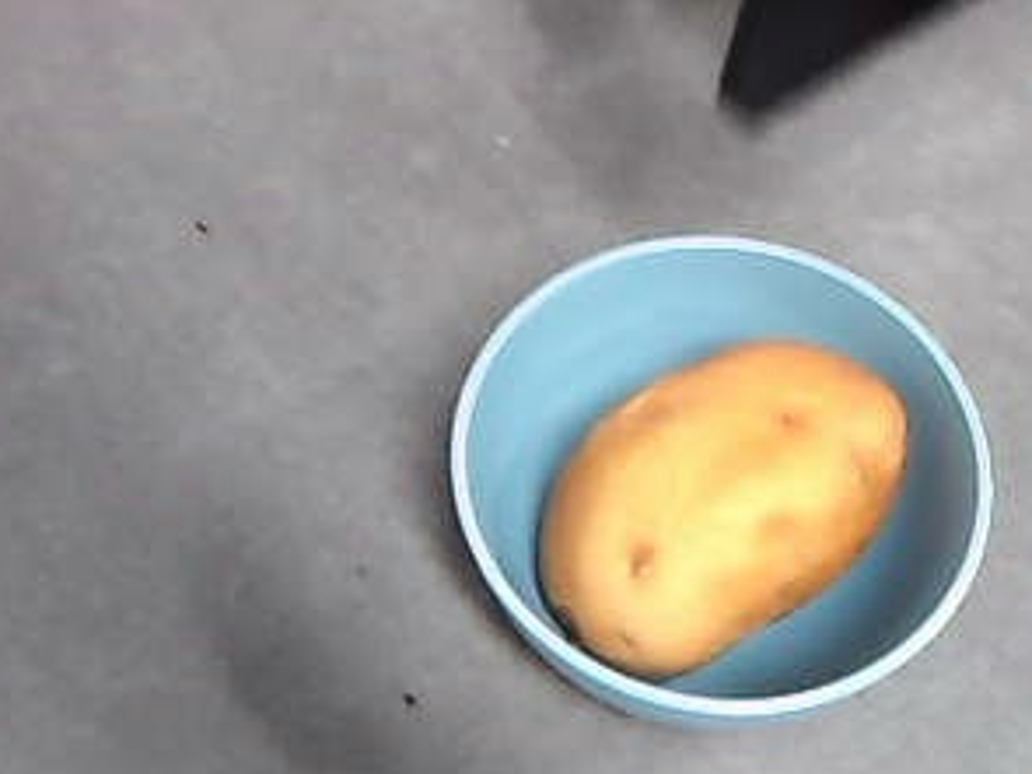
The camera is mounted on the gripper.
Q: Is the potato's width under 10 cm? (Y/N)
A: Y
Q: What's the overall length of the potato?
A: About 9.4 cm
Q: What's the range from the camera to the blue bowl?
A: About 38.8 cm
